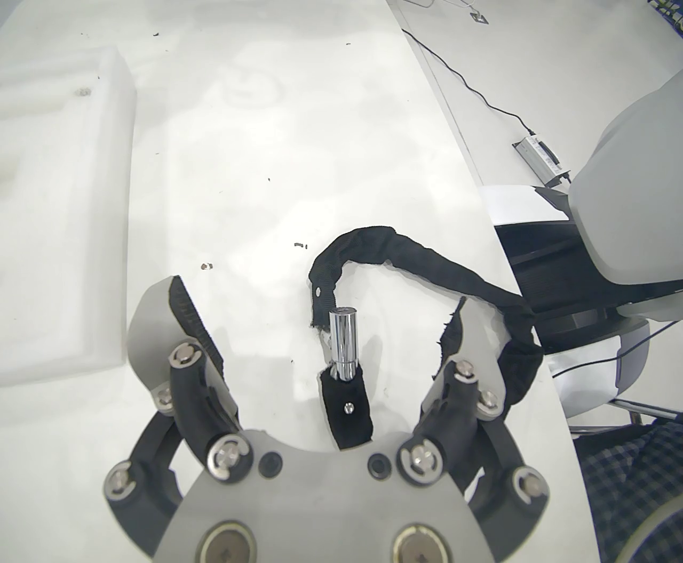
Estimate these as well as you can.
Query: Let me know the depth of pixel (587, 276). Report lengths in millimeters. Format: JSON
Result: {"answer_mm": 521}
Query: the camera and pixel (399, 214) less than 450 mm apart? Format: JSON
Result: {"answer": true}
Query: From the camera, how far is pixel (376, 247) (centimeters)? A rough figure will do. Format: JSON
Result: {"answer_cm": 22}
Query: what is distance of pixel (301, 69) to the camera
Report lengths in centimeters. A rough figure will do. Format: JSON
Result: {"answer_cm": 31}
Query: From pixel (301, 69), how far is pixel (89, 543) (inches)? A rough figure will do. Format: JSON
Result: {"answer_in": 19}
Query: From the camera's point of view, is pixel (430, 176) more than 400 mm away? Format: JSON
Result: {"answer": false}
